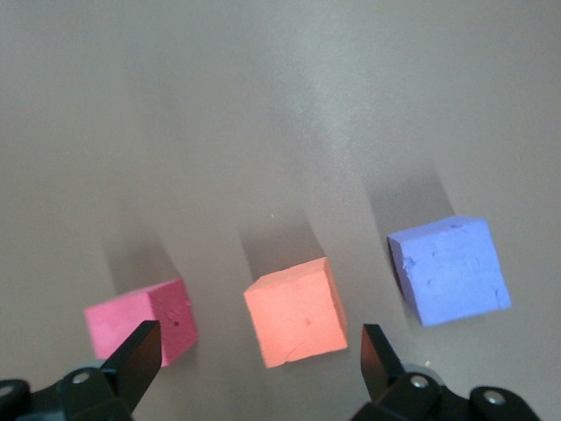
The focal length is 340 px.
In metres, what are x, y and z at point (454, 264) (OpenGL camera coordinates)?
(0.116, -0.034, -0.229)

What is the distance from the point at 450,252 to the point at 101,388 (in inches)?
8.41

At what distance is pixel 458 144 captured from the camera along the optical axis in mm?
281

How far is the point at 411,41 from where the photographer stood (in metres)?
0.285

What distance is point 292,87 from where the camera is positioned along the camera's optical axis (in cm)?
30.2

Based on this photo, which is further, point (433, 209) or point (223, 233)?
point (223, 233)

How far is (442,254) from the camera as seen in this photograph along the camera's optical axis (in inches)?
9.08

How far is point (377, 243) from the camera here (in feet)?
0.962

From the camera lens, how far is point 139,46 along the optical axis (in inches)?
12.76

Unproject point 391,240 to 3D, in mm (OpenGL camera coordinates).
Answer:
(88, -21, -275)

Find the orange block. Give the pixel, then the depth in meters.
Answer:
(296, 311), 0.249 meters

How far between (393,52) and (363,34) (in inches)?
1.18

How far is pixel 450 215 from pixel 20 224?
41.8 centimetres

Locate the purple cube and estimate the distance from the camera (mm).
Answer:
(450, 269), 230 mm

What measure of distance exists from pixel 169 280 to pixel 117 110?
0.567 ft

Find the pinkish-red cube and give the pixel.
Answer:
[139,320]

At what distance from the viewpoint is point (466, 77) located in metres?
0.279

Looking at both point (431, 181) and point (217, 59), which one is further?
point (217, 59)

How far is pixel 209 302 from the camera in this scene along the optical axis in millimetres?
318
